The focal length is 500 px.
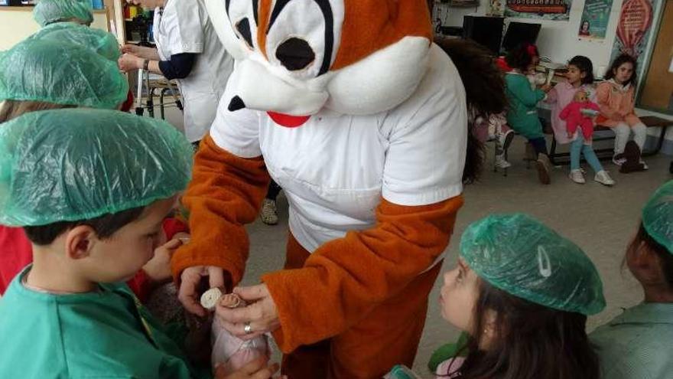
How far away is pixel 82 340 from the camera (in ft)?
2.13

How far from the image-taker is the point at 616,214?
10.9 feet

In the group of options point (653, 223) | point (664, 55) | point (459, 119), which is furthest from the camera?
point (664, 55)

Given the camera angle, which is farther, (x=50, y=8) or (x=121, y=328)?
(x=50, y=8)

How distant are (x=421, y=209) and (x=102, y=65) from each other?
41.7 inches

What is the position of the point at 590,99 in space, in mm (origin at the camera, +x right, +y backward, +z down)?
(2173, -4277, -771)

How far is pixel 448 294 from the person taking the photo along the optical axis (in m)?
1.10

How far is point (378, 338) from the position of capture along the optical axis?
100cm

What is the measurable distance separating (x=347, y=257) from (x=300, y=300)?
10 centimetres

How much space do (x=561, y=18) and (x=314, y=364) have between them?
5.42m

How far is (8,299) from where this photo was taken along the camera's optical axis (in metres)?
0.71

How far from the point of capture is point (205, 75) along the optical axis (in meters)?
2.59

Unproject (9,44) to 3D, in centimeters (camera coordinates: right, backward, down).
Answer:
(-332, -509, -148)

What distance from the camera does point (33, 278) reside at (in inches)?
28.0

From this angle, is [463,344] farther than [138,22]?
No

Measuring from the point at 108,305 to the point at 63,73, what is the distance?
2.74ft

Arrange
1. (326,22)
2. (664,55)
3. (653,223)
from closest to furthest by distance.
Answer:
1. (326,22)
2. (653,223)
3. (664,55)

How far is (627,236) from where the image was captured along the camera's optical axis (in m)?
2.97

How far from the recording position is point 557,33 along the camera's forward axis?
5496mm

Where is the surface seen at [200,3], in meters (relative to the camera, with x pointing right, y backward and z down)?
(-0.67, -2.47, -0.92)

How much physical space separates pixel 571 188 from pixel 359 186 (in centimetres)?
336

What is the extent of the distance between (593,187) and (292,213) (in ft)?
11.1

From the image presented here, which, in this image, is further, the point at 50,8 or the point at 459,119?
the point at 50,8
